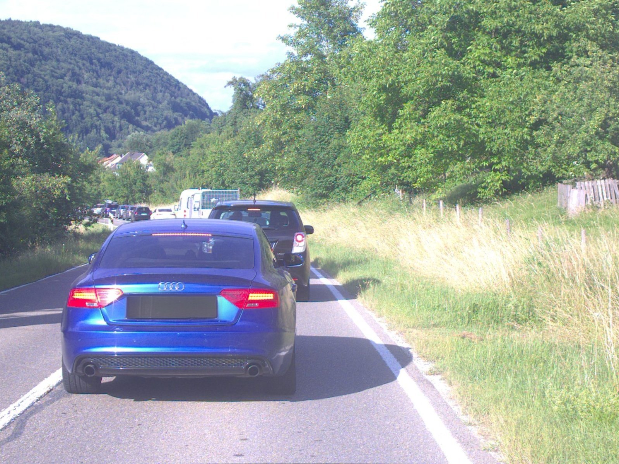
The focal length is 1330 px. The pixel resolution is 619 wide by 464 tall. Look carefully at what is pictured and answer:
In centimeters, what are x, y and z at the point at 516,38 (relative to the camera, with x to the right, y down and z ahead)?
(796, -741, 5106)

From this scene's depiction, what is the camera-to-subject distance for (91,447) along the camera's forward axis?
821 cm

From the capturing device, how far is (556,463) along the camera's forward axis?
7499 millimetres

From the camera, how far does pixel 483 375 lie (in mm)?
11306

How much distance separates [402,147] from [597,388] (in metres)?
37.0

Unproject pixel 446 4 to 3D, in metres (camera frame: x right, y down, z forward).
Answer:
(4.71, -7.77, 45.62)

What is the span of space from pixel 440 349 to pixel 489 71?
3514 centimetres

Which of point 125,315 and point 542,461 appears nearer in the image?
point 542,461

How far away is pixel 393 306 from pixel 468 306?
65.1 inches

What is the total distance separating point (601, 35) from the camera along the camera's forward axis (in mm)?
45574

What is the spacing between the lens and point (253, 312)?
9633 mm

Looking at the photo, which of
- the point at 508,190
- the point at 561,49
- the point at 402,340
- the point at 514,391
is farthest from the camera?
the point at 508,190

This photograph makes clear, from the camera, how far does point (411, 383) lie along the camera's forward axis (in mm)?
11468

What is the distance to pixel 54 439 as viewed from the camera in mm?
8862

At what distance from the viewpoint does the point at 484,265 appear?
22268 millimetres

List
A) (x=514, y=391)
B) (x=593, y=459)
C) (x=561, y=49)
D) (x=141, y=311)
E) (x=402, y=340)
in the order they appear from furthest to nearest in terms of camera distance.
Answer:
1. (x=561, y=49)
2. (x=402, y=340)
3. (x=514, y=391)
4. (x=141, y=311)
5. (x=593, y=459)

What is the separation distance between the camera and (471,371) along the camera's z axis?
39.9 ft

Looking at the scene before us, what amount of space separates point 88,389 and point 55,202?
3355cm

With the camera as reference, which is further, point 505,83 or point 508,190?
point 508,190

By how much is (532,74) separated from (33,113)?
17.2 meters

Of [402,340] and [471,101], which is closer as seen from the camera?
[402,340]

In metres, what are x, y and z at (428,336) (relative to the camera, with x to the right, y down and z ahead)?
(1.35, 1.18, 15.14)

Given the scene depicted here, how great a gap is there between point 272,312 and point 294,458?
178 centimetres
